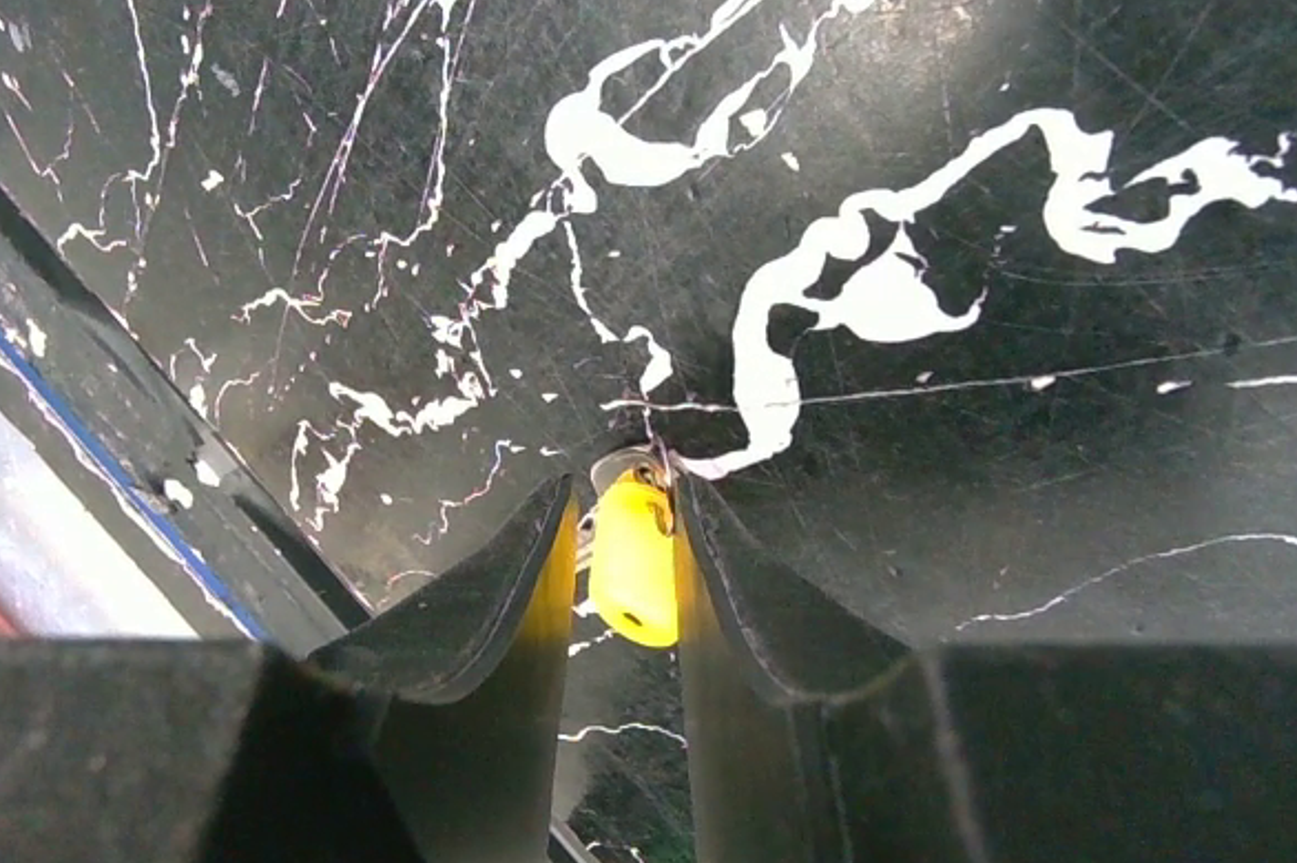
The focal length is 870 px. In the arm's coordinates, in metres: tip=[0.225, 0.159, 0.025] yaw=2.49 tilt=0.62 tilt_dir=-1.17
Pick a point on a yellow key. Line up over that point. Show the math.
Yellow key: at (634, 543)
Spot straight below the gripper: (660, 458)
Gap right in the picture ≈ -0.004 m
Gap up in the picture ≈ -0.022 m
Picture right, in the arm's axes = (cos(yaw), sin(yaw)) = (cos(2.49), sin(2.49)) = (-0.795, 0.606)
Picture up, in the arm's axes = (-sin(yaw), cos(yaw)) = (-0.606, -0.795)
Move = gap right · picture right + gap up · picture up = -0.004 · (-0.795, 0.606) + (-0.022) · (-0.606, -0.795) = (0.017, 0.015) m
New position = tip + move = (0.225, 0.159) + (0.017, 0.015) = (0.242, 0.174) m
Distance to move = √(0.017² + 0.015²) = 0.023 m
Lined up before the move (within 0.02 m)? 0.023 ≥ 0.02, so no
